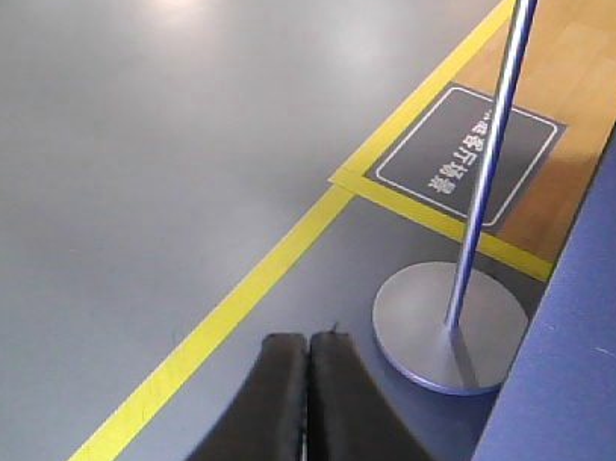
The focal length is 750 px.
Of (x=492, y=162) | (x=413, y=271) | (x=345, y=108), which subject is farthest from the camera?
(x=345, y=108)

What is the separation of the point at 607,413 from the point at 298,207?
89.4 centimetres

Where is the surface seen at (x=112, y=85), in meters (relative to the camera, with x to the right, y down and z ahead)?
(-0.461, -0.344, 1.767)

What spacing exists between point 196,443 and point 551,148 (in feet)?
3.329

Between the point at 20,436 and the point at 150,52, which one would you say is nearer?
the point at 20,436

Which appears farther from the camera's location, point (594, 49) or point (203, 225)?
point (594, 49)

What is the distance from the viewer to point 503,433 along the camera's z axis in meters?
0.750

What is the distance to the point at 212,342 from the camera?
125.4 cm

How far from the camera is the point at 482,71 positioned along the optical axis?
184.1cm

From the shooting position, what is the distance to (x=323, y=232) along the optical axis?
1434 mm

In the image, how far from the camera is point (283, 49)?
74.66 inches

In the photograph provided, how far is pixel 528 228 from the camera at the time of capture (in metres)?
1.476

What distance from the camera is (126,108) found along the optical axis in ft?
5.592

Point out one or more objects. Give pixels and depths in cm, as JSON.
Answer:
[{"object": "grey floor", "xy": [56, 89], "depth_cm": 174.8}]

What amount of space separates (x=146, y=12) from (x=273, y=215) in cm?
86.3

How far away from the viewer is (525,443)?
2.434 feet

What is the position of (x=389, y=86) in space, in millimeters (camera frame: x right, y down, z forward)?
(196, -346, 1787)

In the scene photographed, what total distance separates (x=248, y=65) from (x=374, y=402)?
1.802 m
